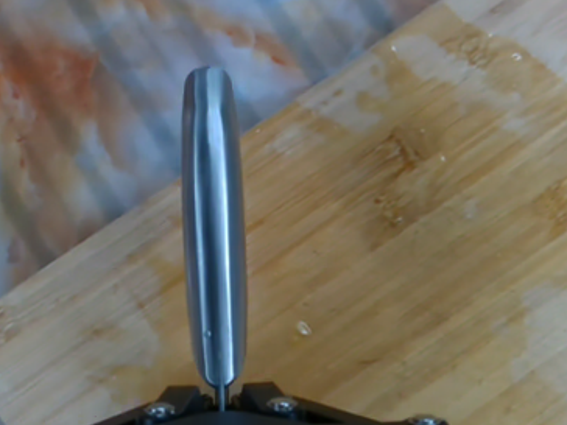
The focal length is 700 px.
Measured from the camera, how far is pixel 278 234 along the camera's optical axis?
32.1 centimetres

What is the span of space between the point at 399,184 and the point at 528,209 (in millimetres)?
57

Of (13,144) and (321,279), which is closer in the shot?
(321,279)

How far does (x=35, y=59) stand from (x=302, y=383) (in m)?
0.205

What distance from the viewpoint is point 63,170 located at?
0.339 metres

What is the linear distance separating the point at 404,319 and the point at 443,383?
0.032 metres

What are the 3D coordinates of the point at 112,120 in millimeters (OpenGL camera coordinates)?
(-84, 46, -343)

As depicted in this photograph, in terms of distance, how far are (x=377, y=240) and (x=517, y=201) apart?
64 mm

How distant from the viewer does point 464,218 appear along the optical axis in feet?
1.060

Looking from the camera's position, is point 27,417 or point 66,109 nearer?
point 27,417

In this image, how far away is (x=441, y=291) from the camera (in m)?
0.319

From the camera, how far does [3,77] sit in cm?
34.4

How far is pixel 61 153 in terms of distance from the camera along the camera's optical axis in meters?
0.340

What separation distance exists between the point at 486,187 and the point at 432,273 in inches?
1.81

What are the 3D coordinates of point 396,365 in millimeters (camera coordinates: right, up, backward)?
(49, -67, -315)

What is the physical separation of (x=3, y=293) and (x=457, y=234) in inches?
8.45

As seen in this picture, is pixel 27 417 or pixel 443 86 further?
pixel 443 86

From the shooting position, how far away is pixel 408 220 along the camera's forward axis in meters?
0.323

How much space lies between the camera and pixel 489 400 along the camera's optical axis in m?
0.314

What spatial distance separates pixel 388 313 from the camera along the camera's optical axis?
1.043 ft

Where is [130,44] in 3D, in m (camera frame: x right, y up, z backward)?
(-0.077, 0.084, -0.348)
